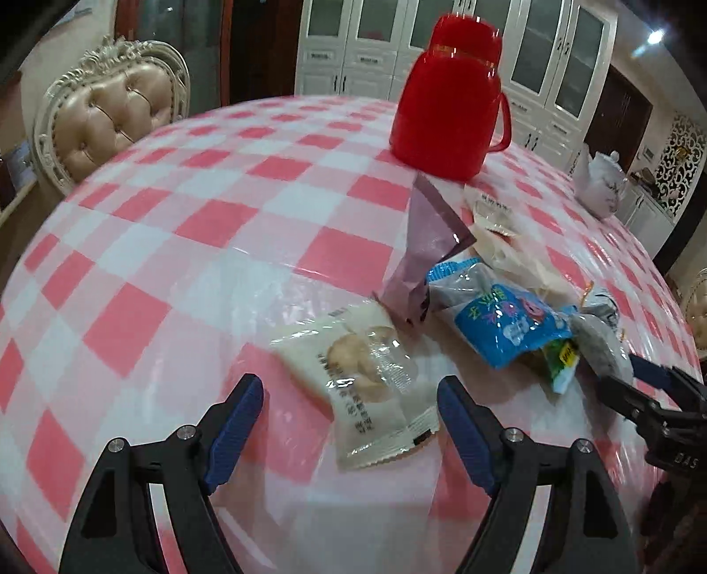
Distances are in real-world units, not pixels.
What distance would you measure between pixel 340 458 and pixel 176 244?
0.572 ft

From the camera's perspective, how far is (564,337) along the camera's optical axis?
0.377 ft

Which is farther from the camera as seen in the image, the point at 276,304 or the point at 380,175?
the point at 380,175

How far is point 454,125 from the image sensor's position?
25.3 cm

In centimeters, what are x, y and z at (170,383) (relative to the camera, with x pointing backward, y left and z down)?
(-10.9, 8.8, 4.0)

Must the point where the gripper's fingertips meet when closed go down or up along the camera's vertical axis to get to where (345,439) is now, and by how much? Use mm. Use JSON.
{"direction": "down", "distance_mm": 25}

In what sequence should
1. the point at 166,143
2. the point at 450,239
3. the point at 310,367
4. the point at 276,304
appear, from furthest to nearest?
the point at 166,143 → the point at 276,304 → the point at 310,367 → the point at 450,239

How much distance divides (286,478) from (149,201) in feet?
0.851

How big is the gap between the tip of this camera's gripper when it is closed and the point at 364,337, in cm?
2.0

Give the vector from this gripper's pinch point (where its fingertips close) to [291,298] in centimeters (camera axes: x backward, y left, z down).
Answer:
(-2.2, 3.2, -3.7)

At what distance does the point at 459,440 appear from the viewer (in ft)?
0.285

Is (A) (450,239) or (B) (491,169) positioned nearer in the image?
(A) (450,239)

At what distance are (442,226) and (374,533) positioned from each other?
0.131 metres

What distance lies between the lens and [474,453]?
73 mm

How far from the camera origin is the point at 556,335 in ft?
0.368

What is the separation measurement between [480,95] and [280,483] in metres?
0.390

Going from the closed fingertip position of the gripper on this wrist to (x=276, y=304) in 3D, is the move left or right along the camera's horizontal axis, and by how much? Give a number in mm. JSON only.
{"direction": "left", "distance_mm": 40}

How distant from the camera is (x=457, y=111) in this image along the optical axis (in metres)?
0.240

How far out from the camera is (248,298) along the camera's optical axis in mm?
147

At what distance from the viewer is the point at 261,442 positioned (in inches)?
4.04

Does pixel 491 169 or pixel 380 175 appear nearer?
pixel 380 175

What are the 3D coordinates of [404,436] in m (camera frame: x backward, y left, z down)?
(-0.109, -0.024, 0.059)

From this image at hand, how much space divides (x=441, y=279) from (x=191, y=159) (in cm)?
31.1

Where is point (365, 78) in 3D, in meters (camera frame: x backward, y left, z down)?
(-1.489, -0.122, -1.643)

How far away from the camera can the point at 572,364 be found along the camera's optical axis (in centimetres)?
13.3

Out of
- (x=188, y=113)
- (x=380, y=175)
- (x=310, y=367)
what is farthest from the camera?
(x=188, y=113)

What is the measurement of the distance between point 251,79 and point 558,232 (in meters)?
2.087
